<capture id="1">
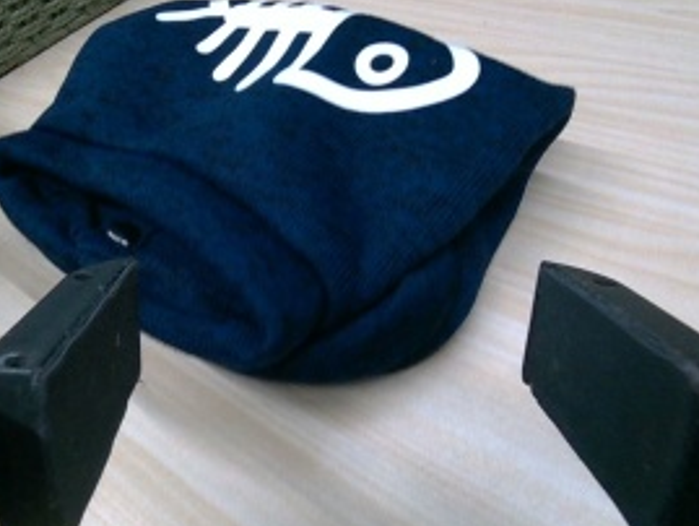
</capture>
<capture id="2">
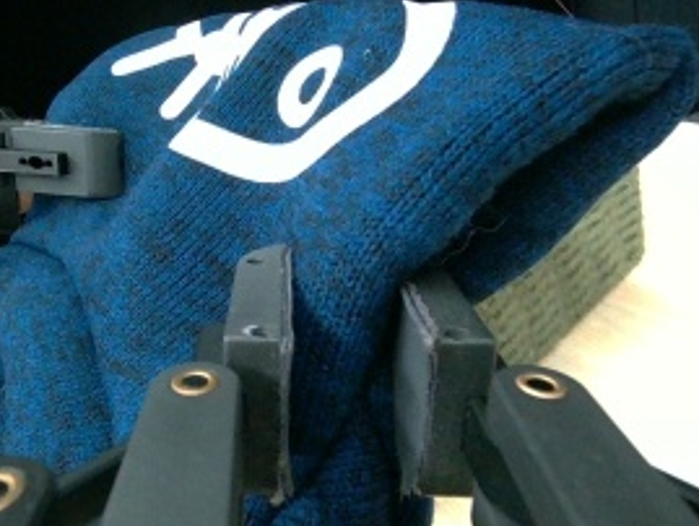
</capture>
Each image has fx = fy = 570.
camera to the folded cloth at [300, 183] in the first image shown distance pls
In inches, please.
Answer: 7.1
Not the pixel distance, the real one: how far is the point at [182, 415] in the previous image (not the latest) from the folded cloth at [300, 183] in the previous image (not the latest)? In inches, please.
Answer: 3.3
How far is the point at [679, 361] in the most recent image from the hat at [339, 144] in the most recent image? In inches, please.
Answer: 11.9
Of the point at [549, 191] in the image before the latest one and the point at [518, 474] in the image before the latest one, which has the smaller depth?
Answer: point at [518, 474] in the image before the latest one
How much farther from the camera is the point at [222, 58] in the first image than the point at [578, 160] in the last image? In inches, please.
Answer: 5.8
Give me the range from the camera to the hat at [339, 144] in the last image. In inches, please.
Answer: 3.9
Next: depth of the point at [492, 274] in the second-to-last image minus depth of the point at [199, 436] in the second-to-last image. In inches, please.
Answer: 1.4
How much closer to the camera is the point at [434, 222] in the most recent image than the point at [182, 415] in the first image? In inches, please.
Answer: 3.8
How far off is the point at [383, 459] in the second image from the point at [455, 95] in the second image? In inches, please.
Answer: 2.3
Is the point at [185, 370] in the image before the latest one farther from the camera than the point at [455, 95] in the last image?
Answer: yes
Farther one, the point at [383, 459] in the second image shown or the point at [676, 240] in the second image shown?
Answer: point at [676, 240] in the second image shown
